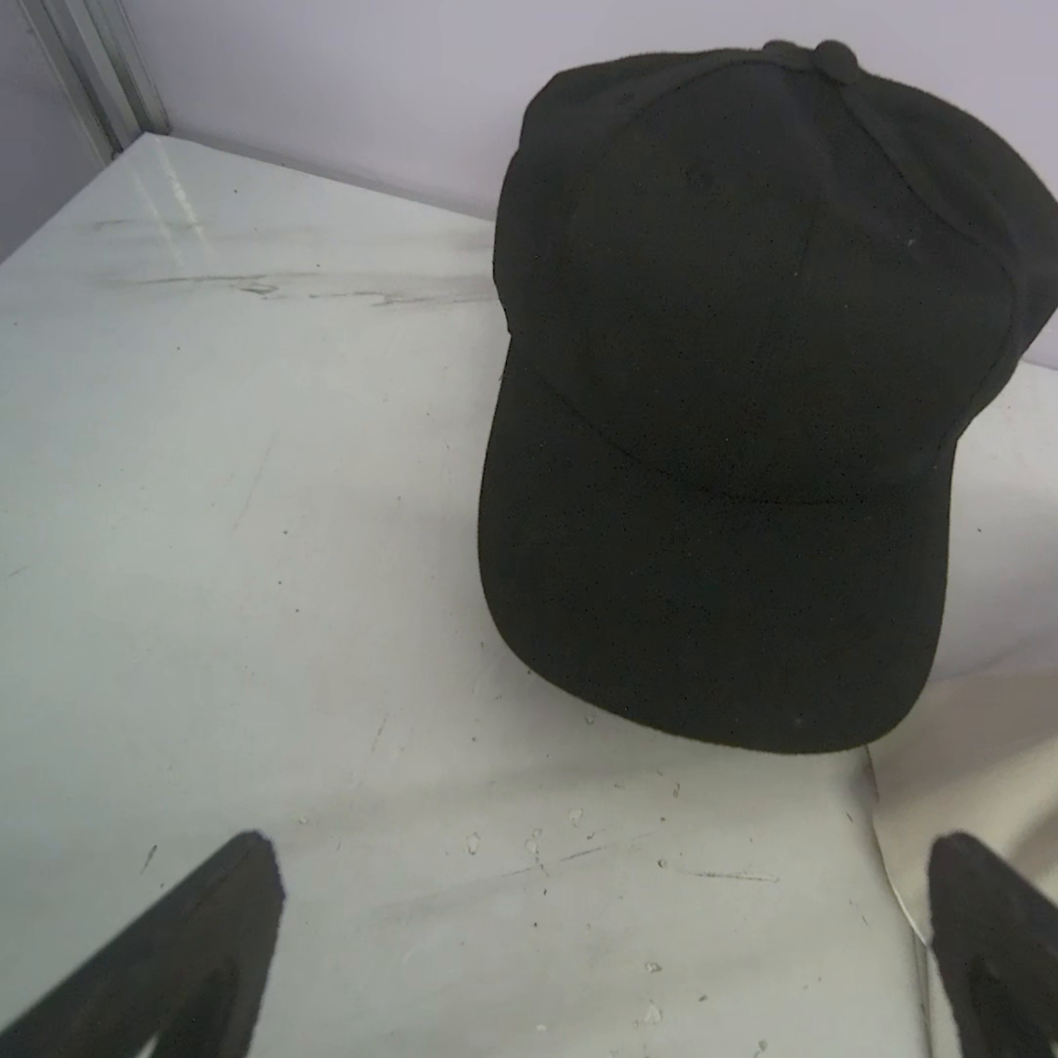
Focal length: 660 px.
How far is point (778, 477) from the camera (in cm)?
22.6
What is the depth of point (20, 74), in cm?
34.1
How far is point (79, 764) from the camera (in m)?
0.21
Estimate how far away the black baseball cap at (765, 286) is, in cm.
20.7
